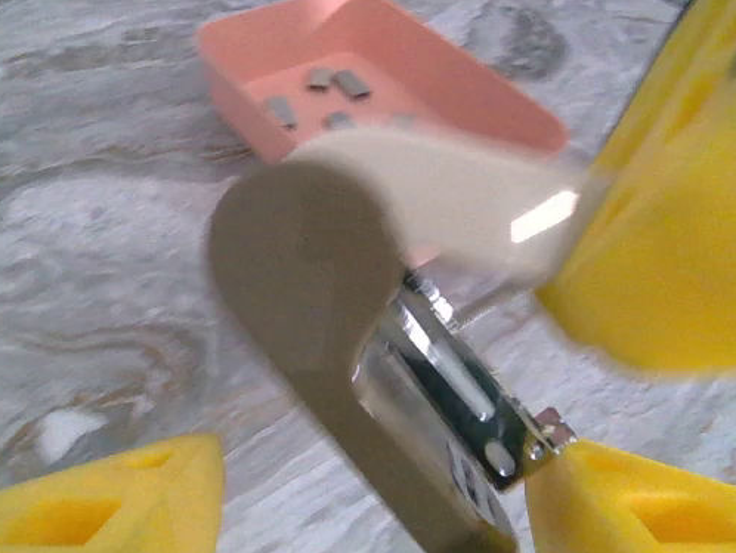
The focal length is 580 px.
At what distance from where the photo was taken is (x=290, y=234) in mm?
74

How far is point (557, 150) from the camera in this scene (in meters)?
0.298

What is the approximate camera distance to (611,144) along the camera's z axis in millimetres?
105

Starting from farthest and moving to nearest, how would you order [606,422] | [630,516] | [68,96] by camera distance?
[68,96]
[606,422]
[630,516]

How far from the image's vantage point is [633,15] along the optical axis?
49.3cm

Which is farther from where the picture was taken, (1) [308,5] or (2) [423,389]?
(1) [308,5]

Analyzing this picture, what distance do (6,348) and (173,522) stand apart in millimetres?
195

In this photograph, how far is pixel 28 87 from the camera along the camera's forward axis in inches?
12.77

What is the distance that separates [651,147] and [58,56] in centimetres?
37.4

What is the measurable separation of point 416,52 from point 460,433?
0.316 metres

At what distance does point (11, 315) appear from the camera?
237 millimetres

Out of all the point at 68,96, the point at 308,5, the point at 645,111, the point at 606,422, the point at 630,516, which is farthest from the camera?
the point at 308,5

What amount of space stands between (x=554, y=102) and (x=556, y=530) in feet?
1.183

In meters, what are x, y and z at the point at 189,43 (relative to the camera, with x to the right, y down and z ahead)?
(-0.117, -0.153, 0.373)

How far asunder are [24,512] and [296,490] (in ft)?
0.504

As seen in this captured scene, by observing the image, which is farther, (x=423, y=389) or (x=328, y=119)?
(x=328, y=119)

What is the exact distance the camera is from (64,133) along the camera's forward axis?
0.306m

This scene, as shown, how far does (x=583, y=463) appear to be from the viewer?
78 mm

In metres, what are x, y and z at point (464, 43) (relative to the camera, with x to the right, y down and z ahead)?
(0.072, -0.173, 0.423)

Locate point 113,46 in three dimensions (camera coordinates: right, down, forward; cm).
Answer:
(-16.2, -14.6, 35.9)

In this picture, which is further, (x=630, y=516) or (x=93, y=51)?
(x=93, y=51)

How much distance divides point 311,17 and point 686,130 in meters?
0.332

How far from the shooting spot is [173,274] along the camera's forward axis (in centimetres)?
26.1
